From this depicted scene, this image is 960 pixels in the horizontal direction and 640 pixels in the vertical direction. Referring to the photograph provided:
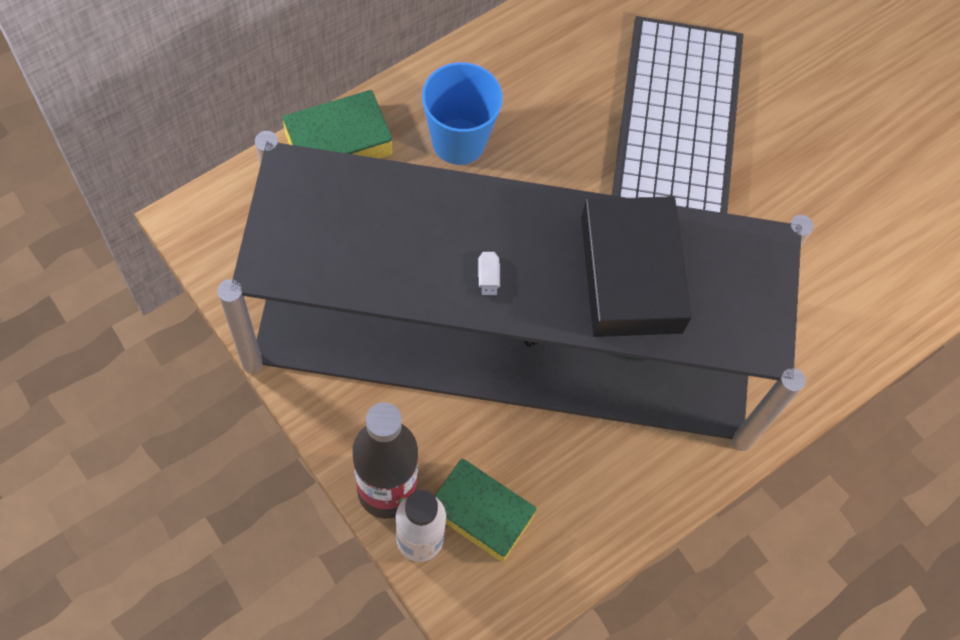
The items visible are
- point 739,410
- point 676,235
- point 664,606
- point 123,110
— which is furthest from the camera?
point 664,606

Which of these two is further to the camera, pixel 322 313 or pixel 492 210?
pixel 322 313

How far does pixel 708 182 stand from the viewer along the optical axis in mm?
1430

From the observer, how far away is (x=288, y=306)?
1.354 meters

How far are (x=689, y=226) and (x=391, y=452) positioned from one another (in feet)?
1.169

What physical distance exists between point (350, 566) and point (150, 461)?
0.365 metres

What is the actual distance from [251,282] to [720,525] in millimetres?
1133

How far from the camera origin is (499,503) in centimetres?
126.4

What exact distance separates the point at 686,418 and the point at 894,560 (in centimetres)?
89.4

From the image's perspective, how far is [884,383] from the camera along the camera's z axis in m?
1.368

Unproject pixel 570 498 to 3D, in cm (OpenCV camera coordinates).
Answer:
(9.2, 18.2, 130.0)

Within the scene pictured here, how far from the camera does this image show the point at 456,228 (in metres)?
1.197

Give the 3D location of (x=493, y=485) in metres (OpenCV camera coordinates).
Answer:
(0.013, 0.165, 1.271)

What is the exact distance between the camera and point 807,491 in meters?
2.086

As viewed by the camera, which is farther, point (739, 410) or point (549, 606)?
point (739, 410)

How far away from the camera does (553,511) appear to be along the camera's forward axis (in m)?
1.294

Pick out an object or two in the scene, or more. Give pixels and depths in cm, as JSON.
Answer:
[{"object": "sponge", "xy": [342, 126], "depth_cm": 141.0}, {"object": "bottle", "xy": [384, 461], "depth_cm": 113.0}]

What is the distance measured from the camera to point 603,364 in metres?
1.349
